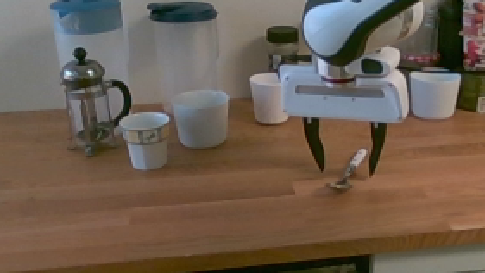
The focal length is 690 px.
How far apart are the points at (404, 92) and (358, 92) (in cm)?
6.9
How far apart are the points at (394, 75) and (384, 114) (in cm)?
6.2
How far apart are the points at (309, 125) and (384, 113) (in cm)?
13.0
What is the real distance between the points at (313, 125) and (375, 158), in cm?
11.1
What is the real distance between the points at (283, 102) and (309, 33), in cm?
23.0
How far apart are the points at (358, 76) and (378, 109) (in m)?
0.06
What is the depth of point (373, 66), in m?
0.98
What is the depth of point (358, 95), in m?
1.03
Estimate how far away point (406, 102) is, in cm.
102.9
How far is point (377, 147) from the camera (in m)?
1.07
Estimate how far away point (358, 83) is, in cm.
102.0
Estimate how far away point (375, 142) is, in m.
1.07
